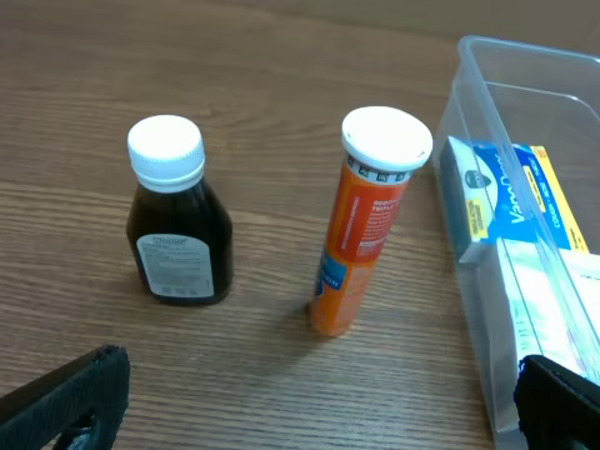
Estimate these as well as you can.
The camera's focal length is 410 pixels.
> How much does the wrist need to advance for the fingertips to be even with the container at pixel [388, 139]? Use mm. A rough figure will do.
~73 mm
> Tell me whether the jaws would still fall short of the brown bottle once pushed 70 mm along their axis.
Yes
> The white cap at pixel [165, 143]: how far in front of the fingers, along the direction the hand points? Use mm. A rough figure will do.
~92 mm
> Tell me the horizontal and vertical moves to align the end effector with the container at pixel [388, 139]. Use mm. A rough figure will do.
24 mm to the right; 36 mm up
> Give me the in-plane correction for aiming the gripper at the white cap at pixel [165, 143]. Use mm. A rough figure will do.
63 mm to the left; 30 mm up
